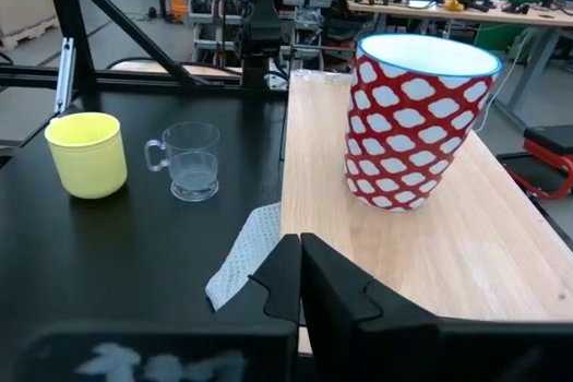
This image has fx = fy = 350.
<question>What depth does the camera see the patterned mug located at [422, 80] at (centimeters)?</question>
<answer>Depth: 19.0 centimeters.</answer>
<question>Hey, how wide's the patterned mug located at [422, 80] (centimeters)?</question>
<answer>I'd say 7.5 centimeters.</answer>
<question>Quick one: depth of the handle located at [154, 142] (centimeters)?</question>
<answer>Approximately 45.1 centimeters.</answer>
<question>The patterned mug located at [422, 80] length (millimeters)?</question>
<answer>It measures roughly 128 millimeters.</answer>
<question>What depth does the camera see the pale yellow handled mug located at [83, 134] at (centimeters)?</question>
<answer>46.5 centimeters or so.</answer>
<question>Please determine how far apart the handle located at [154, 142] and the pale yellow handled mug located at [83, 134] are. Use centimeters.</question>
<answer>About 10.1 centimeters apart.</answer>
